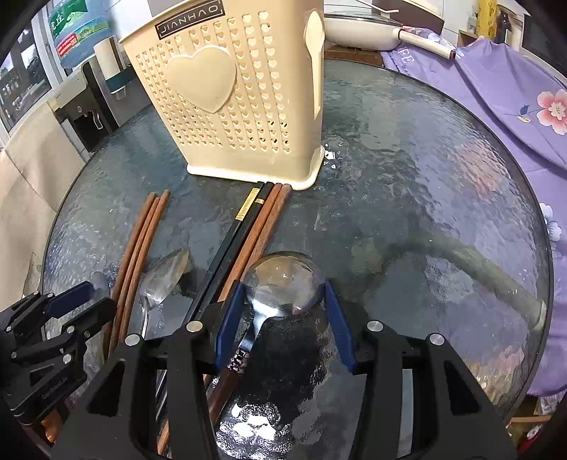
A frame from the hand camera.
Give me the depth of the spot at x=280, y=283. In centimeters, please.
Approx. 11.6 cm.
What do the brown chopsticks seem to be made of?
Wood
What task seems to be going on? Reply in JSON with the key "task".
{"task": "picking up a utensil from the table"}
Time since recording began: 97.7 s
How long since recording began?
97.7 s
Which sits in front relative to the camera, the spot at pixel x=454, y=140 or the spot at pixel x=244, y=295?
The spot at pixel x=244, y=295.
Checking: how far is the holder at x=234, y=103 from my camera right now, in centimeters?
Approx. 12.1 cm.
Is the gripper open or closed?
The gripper is partly open, with its blue-tipped fingers on either side of a spoon.
